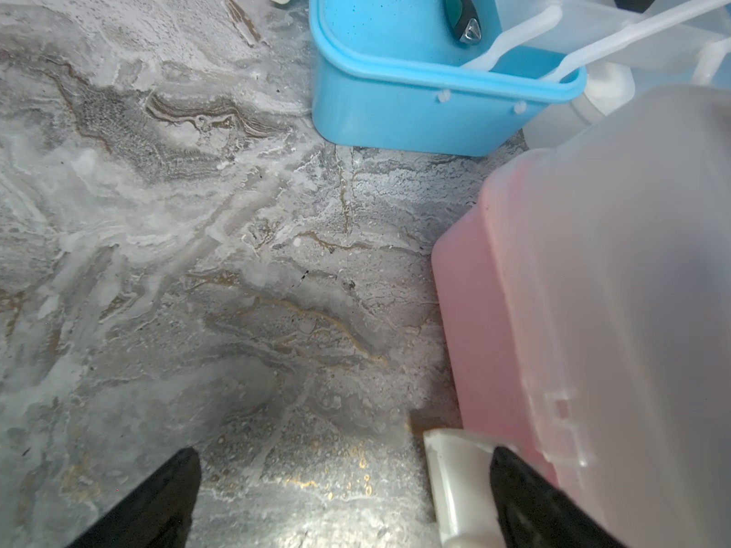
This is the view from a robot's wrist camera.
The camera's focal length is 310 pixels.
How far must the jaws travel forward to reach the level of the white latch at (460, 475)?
2.9 centimeters.
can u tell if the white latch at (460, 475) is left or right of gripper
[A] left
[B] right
[B] right
